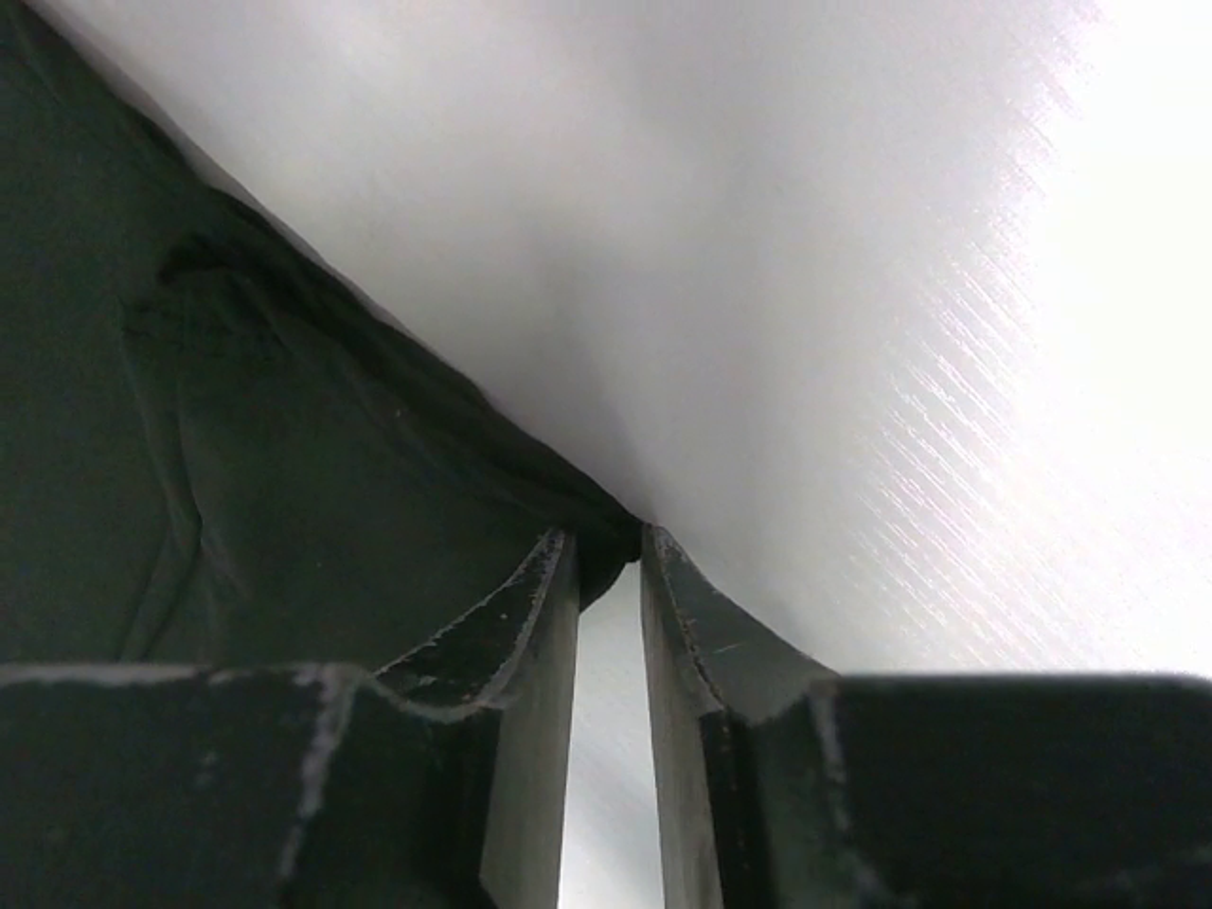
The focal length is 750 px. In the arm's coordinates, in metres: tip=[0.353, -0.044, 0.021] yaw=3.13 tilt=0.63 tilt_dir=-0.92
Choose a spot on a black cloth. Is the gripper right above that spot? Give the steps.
Black cloth: pixel (250, 478)
Spot straight below the gripper: (636, 507)
Offset right in the picture ≈ -0.096 m
Offset up in the picture ≈ -0.003 m
Picture right, in the arm's axes = (cos(yaw), sin(yaw)) = (cos(3.13), sin(3.13)) = (-1.000, 0.012)
Picture up, in the arm's axes = (-sin(yaw), cos(yaw)) = (-0.012, -1.000)
Move = offset right × picture right + offset up × picture up = -0.096 × (-1.000, 0.012) + (-0.003) × (-0.012, -1.000) = (0.096, 0.002) m
Goal = tip + move = (0.353, -0.044) + (0.096, 0.002) = (0.449, -0.042) m
Distance to move = √(0.096² + 0.002²) = 0.096 m
Lined up (within 0.02 m)? 0.096 ≥ 0.02, so no
